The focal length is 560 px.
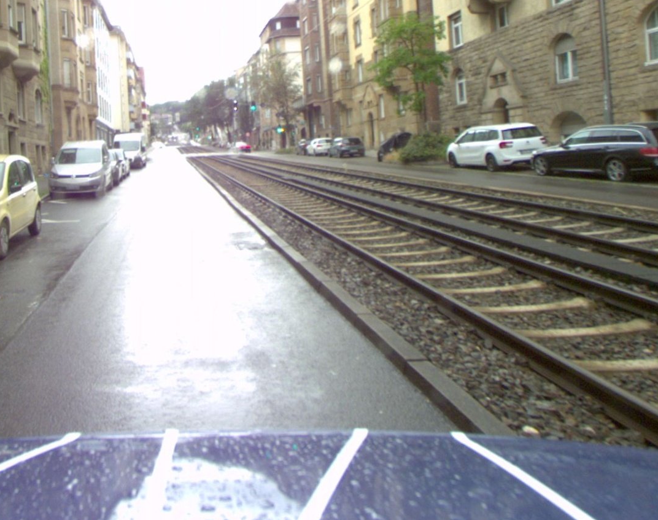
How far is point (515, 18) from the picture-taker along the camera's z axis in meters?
27.6

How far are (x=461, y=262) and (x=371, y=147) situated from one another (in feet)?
130

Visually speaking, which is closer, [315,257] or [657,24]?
[315,257]

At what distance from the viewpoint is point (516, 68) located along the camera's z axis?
2798 centimetres

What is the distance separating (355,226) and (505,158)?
1163 cm

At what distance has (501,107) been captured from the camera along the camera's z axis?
30.0 metres

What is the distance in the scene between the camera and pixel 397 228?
10370 millimetres

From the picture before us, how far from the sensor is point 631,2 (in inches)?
852

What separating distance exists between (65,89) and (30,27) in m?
11.4

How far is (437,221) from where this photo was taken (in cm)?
1098

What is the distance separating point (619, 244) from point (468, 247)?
7.05 feet

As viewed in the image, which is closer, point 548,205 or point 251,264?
point 251,264

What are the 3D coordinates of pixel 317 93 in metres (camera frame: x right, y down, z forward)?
(-1.39, -17.26, 58.35)

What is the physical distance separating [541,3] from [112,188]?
65.7ft

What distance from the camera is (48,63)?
1060 inches

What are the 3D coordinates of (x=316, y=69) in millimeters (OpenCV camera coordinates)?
(-1357, -19746, 57874)

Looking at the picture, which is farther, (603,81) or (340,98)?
(340,98)

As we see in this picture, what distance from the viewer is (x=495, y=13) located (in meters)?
29.2

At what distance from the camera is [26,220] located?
8.40 m

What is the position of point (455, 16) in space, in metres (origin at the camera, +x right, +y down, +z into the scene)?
(6.93, -13.80, 32.82)

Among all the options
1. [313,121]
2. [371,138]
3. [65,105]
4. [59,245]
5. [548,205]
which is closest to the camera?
[59,245]

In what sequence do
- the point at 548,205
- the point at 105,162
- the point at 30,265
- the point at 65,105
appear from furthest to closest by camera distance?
the point at 65,105 → the point at 105,162 → the point at 548,205 → the point at 30,265

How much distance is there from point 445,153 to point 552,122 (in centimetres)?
431
